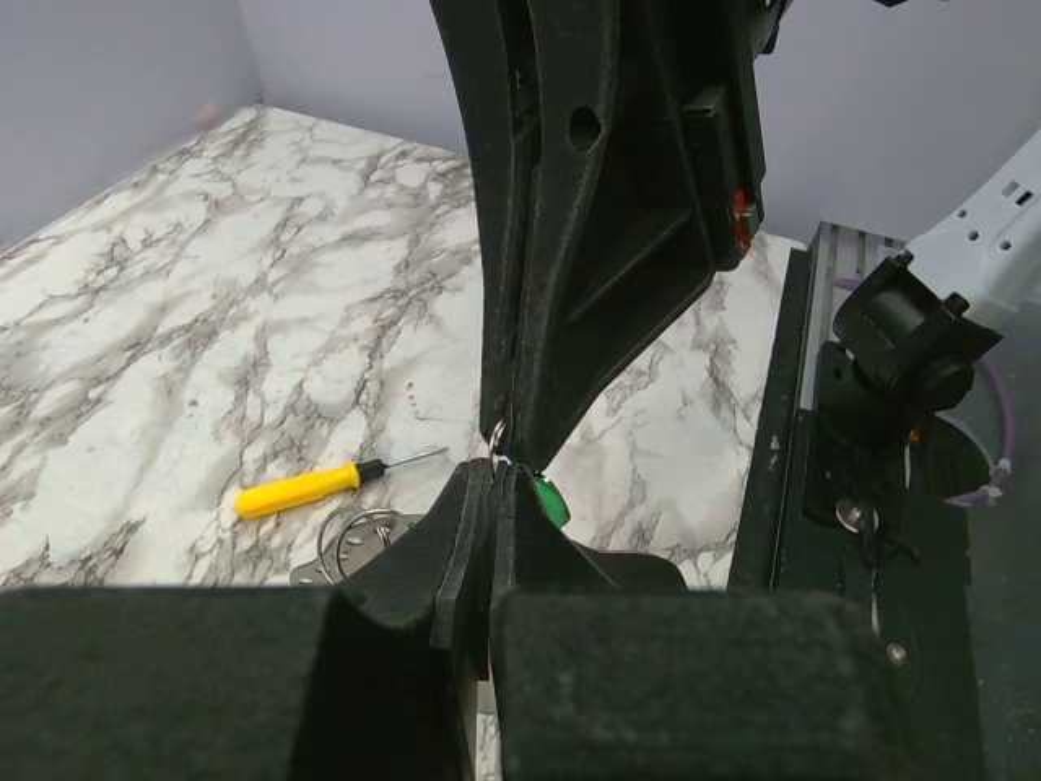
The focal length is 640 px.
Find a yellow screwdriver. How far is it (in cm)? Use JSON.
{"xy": [317, 484], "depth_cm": 43.5}
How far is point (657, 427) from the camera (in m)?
0.508
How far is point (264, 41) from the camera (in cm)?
81.3
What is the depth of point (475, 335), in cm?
56.4
